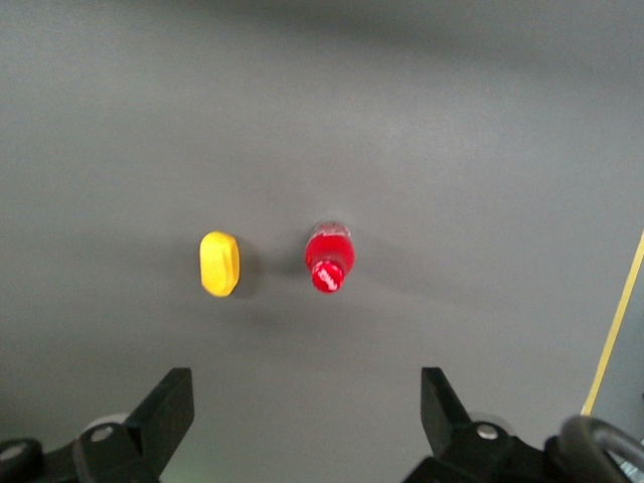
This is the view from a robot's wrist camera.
the surface at (246, 227) camera range: 505 mm.
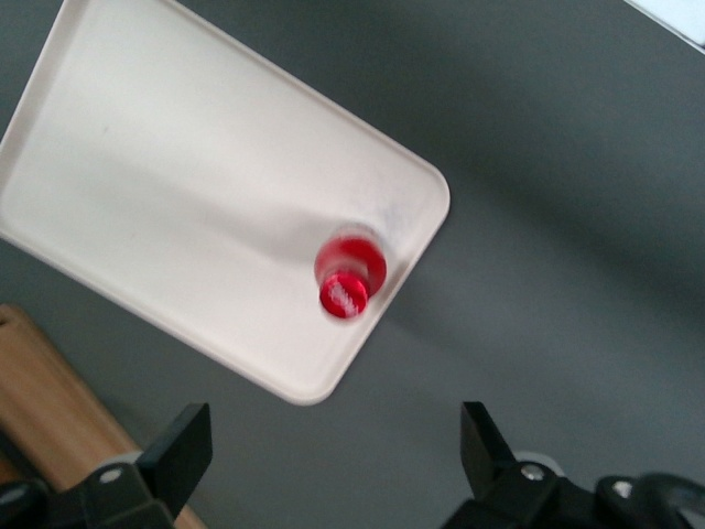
the surface at (636, 245) camera range: 408 mm.
